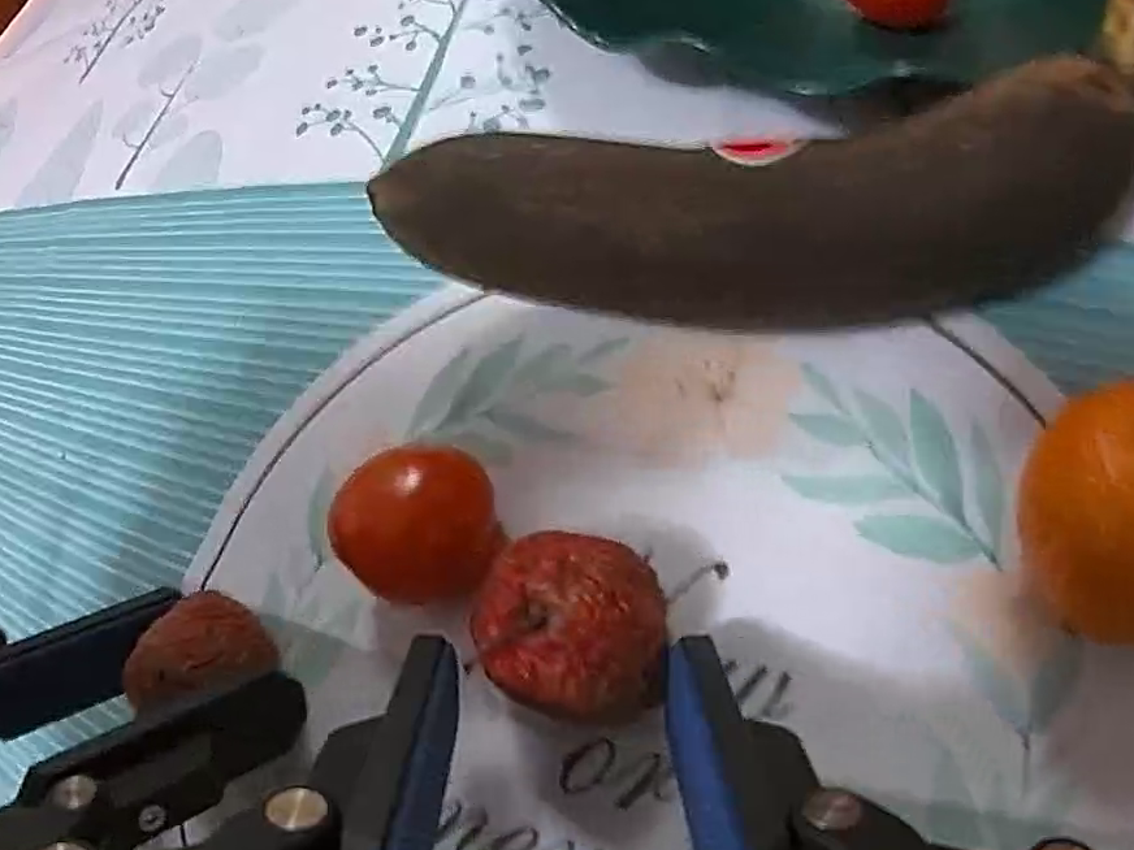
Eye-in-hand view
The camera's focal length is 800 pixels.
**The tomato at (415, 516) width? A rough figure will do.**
I'd estimate 1 inch.

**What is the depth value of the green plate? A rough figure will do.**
7 inches from the camera.

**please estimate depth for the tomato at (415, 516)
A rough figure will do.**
About 5 inches from the camera.

